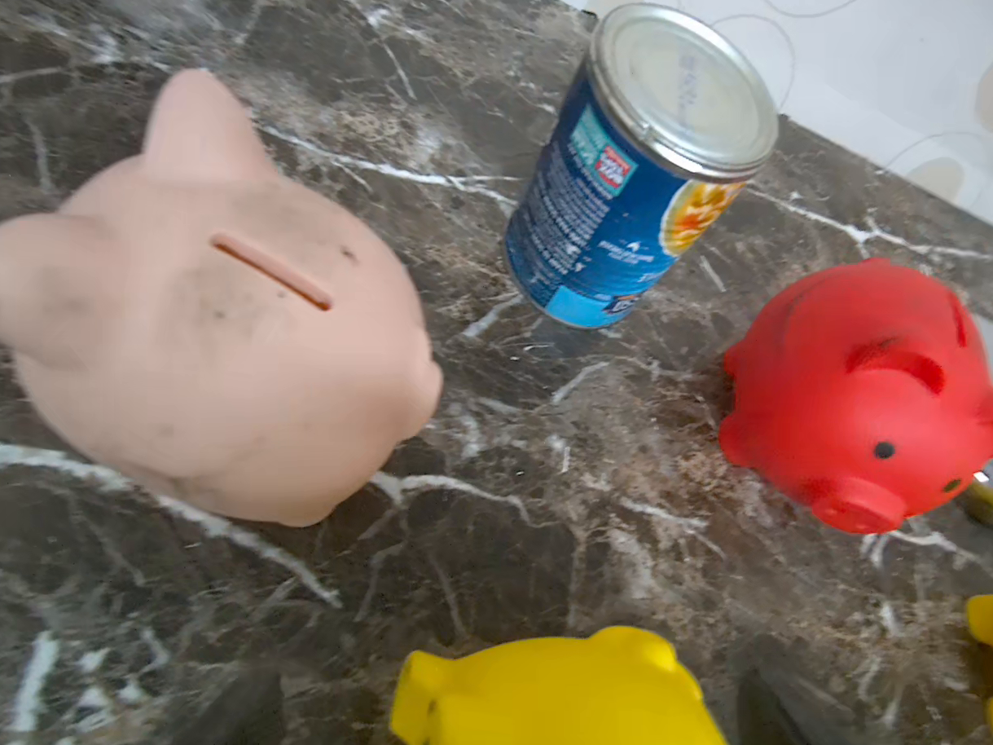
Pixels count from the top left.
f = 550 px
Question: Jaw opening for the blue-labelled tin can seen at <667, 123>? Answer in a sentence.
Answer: A grasp on the blue-labelled tin can seen at <667, 123> requires a jaw opening of about 7.6cm.

